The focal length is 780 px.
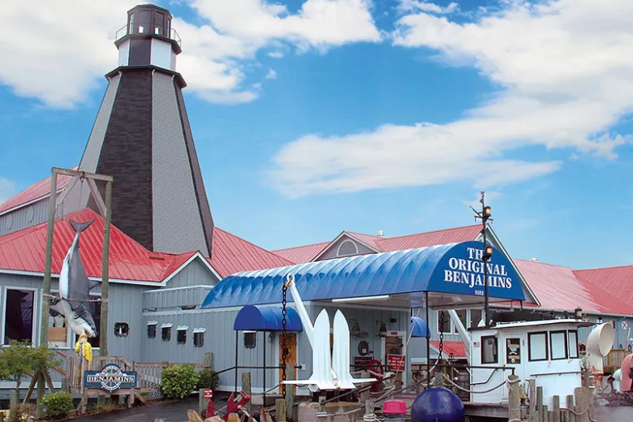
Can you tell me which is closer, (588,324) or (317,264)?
(588,324)

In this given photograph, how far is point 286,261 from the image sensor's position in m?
41.9

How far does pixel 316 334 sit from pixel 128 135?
67.5 ft

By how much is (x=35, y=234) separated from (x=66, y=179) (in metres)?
8.31

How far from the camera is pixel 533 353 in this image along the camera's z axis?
67.7 feet

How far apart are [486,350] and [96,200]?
21049mm

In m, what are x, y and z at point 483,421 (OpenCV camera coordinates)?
(4.36, 5.50, 20.50)

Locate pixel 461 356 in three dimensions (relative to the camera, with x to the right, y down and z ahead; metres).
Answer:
(6.97, 7.01, 37.75)

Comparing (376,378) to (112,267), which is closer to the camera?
(376,378)

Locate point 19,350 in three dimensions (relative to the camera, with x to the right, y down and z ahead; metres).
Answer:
(-8.82, 4.16, 23.31)

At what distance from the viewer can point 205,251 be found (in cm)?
3878

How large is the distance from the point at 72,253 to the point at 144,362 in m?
7.56

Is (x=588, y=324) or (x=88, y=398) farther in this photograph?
(x=88, y=398)

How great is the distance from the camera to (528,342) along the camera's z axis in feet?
68.0

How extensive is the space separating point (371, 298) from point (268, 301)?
16.6 ft

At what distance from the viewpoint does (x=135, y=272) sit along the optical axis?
3316cm

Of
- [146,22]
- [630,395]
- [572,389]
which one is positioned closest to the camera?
[572,389]

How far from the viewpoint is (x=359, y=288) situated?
24766 millimetres

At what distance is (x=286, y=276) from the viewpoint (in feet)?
92.3

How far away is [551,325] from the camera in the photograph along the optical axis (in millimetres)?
20328

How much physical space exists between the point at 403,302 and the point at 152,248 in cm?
1369

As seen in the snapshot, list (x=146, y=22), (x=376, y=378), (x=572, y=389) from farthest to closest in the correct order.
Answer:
1. (x=146, y=22)
2. (x=376, y=378)
3. (x=572, y=389)

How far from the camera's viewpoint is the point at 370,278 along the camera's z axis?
24.7m
